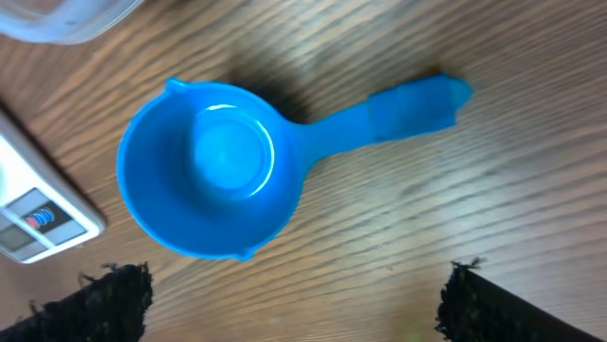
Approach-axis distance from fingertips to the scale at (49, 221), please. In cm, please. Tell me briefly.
About 15.6 centimetres, forward only.
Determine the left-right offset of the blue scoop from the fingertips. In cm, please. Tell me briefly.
Something like 4.9 centimetres to the left.
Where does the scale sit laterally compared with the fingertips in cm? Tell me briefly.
Maybe 22.7 centimetres to the left.
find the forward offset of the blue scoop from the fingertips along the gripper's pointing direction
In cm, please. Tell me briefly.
9.1 centimetres from the fingertips.
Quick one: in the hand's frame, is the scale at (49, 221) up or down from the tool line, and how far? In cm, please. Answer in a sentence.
It's 8.5 centimetres down in the gripper's frame.
